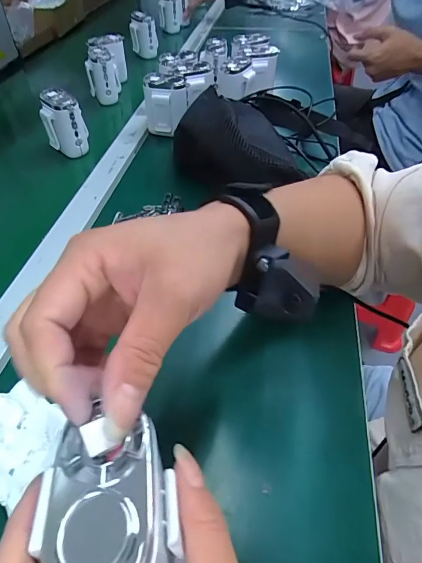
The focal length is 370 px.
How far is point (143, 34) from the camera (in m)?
0.829
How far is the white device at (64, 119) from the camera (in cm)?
55.2
